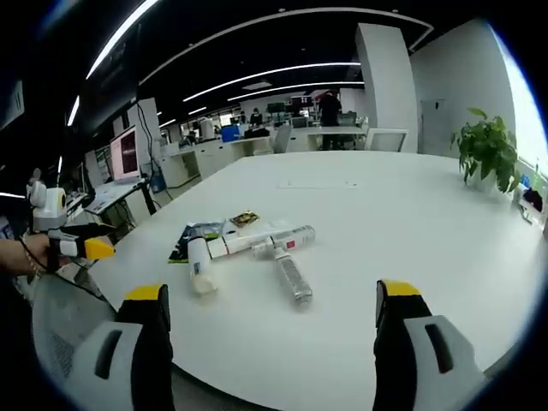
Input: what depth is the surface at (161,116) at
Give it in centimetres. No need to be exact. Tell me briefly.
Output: The surface at (161,116) sits 488 cm from the camera.
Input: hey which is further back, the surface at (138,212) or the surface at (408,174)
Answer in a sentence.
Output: When the surface at (138,212) and the surface at (408,174) are compared by camera distance, the farther is the surface at (138,212).
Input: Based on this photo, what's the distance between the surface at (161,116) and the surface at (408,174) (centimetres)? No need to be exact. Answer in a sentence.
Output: The distance from the surface at (161,116) to the surface at (408,174) is 686 cm.
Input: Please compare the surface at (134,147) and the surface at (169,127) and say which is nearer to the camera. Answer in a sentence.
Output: Between the surface at (134,147) and the surface at (169,127), the one closer to the camera is the surface at (134,147).
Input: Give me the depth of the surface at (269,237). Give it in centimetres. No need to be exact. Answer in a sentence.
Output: Relative to the camera, the surface at (269,237) sits at a depth of 34 cm.
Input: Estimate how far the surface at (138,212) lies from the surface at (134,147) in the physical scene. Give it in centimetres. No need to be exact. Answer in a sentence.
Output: Between the surface at (134,147) and the surface at (138,212), the distance is 174 cm.
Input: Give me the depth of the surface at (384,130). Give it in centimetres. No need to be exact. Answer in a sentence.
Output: The z-distance from the camera to the surface at (384,130) is 95 cm.
